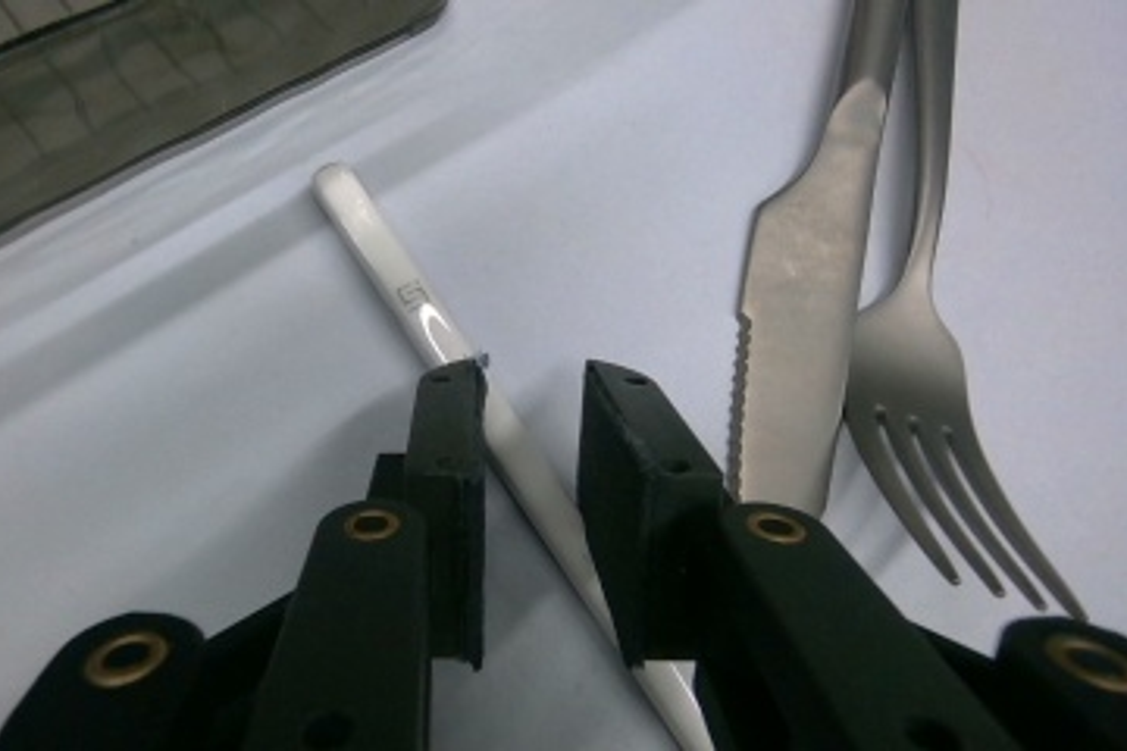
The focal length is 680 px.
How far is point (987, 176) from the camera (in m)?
0.145
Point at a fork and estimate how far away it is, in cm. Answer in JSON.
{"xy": [909, 402], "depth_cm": 12.1}
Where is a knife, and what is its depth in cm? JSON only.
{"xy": [812, 223], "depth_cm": 13.5}
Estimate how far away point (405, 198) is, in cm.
13.4
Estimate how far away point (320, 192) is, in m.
0.132
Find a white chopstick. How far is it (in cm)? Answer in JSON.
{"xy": [524, 474], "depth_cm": 11.4}
